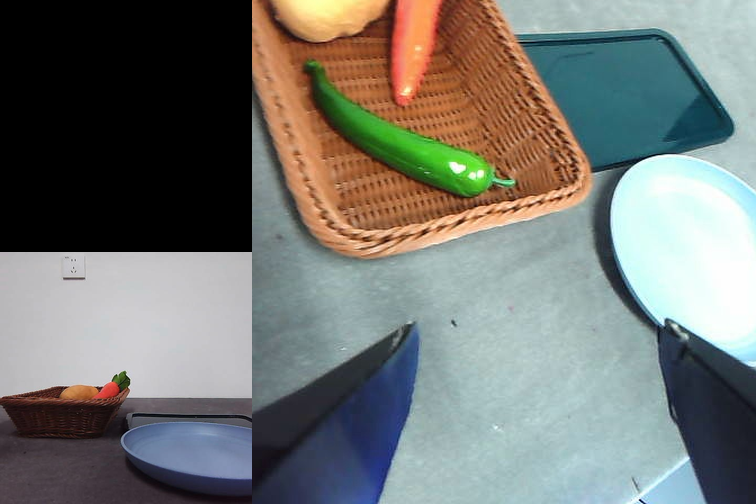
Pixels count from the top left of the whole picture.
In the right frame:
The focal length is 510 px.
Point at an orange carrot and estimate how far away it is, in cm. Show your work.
Position in the image: (416, 22)
Endpoints: (393, 33), (435, 35)
Size in the image = √((435 − 393)² + (35 − 33)²) = 42 px
True size ≈ 3.3 cm
Distance from the camera = focal length × true size / size in the image = 510 × 3.3 / 42 = 40.1 cm
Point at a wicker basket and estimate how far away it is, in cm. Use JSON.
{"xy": [275, 111], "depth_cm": 29.9}
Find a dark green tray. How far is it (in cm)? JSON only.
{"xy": [622, 92], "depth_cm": 53.5}
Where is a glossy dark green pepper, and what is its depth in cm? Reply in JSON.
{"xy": [398, 140], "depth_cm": 34.9}
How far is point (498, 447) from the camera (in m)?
0.315
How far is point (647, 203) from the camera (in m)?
0.470
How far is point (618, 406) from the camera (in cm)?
35.8
